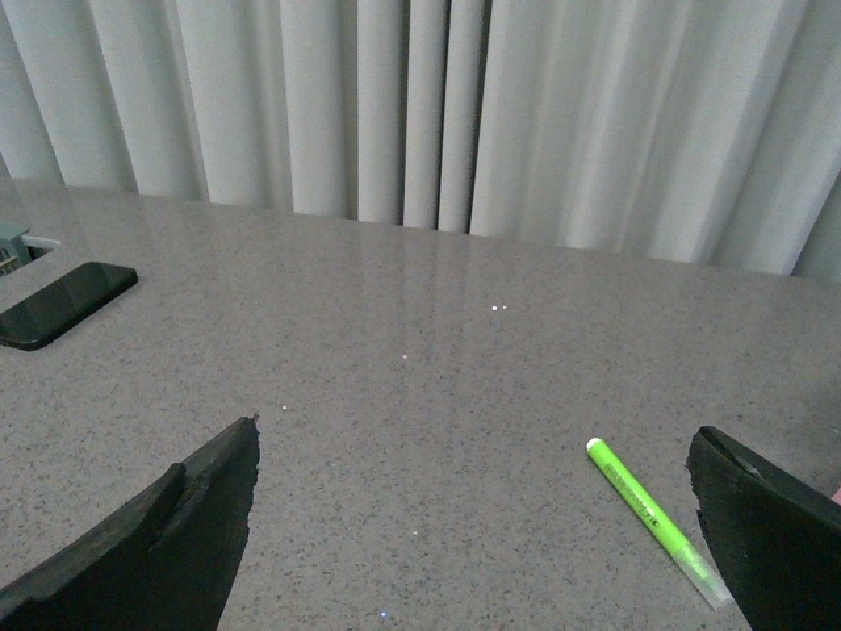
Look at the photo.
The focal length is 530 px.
### does the green marker fall within 70 centimetres of gripper tips
Yes.

